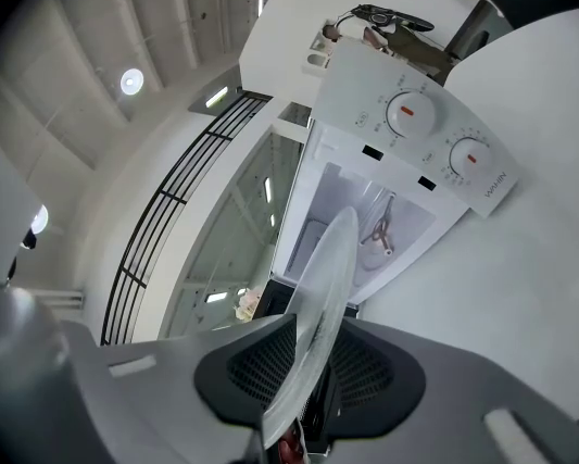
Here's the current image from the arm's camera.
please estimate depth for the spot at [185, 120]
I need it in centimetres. 228.2 centimetres.
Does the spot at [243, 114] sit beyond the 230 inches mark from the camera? No.
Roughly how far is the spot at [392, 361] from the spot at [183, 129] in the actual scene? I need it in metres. 3.313 metres.
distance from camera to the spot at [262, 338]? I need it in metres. 0.072 metres.
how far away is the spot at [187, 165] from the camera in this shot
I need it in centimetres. 206.5 centimetres.
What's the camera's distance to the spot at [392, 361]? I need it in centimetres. 4.6 centimetres.
